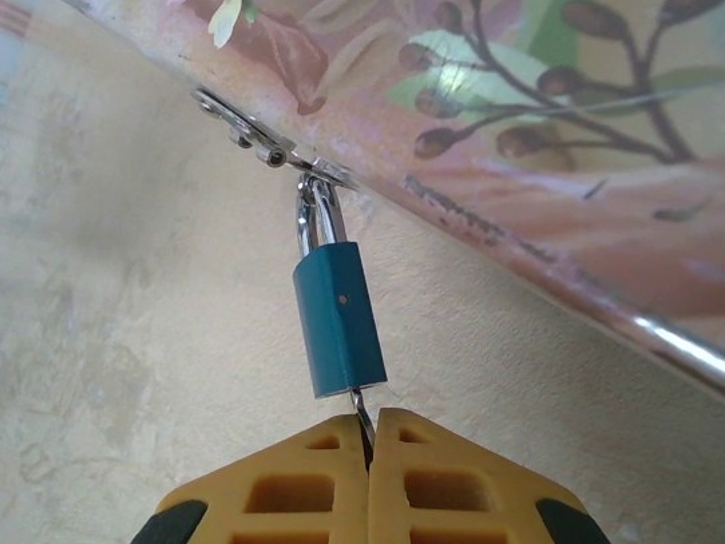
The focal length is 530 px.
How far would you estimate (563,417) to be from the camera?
11.5 centimetres

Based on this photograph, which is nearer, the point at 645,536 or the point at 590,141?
the point at 590,141

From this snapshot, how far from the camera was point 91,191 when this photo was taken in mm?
324

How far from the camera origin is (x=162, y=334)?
0.763 feet

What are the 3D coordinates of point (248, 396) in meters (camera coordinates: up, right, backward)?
(-0.043, -0.040, -0.186)

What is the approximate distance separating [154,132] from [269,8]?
0.240 metres

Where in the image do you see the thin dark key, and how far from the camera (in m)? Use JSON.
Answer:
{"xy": [361, 415], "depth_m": 0.091}

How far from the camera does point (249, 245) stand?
0.204 m

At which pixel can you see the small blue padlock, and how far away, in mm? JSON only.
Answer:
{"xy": [341, 320], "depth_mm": 87}

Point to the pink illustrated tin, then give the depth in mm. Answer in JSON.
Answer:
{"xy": [546, 92], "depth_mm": 38}

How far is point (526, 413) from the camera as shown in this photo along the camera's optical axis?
0.396 ft

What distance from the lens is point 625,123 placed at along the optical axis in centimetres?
3.4

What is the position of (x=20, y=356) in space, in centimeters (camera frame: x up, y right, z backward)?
(-5.4, -22.1, -34.4)

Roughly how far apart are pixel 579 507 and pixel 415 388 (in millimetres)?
78

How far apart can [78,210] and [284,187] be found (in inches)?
7.97

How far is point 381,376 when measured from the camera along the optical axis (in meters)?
0.086

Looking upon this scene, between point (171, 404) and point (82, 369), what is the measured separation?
0.304ft

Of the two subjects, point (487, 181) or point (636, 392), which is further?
point (636, 392)

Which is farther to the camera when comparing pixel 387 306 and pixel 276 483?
pixel 387 306

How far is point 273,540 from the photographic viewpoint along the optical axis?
0.062 m
